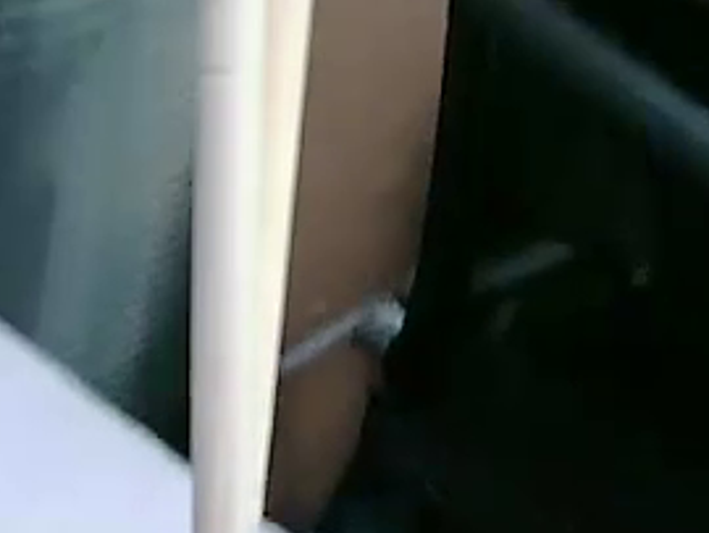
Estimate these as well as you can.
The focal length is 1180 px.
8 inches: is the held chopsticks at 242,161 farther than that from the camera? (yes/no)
No

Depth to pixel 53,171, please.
The camera is 43 inches from pixel 53,171.

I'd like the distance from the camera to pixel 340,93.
About 46 inches.

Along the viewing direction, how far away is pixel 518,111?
It's about 23 inches away.

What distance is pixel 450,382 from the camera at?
I'd estimate 30 inches.

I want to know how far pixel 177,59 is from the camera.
Maybe 46 inches.

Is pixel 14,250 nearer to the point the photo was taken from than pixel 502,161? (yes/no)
No

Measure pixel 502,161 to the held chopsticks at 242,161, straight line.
About 21 inches apart.

